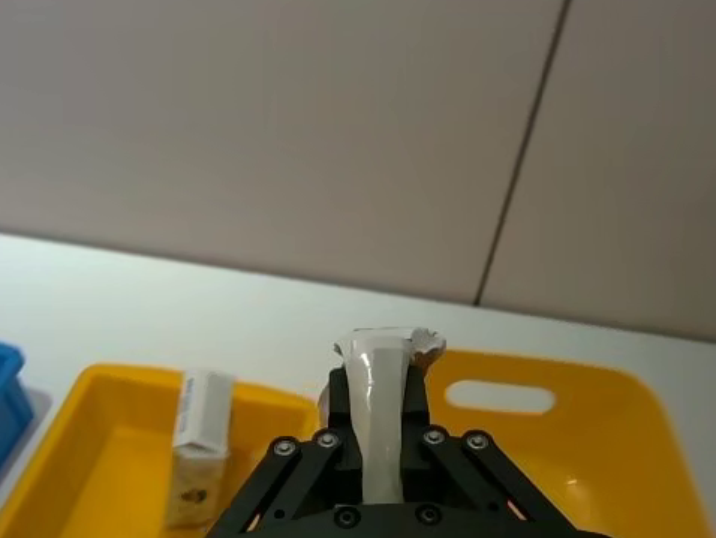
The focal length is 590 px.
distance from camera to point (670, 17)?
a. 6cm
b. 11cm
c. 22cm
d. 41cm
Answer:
d.
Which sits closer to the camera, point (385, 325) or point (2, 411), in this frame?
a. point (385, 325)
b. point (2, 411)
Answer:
b.
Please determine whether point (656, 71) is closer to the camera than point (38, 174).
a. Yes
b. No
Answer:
a.
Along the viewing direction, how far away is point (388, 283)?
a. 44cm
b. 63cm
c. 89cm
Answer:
b.
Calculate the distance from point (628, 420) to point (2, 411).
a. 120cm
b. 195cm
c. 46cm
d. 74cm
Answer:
c.
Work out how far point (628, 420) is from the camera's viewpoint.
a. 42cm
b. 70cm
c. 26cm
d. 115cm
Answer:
a.
